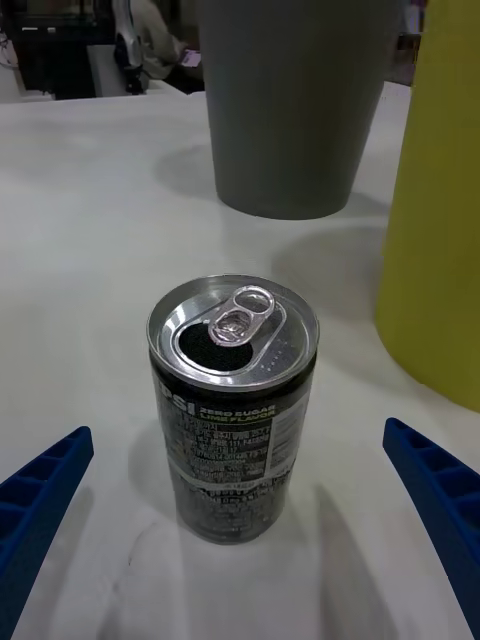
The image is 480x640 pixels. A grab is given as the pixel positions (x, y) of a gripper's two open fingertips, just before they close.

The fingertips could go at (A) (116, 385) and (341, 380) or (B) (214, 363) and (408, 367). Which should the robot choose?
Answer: A

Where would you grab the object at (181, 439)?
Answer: [[124, 379], [336, 390]]

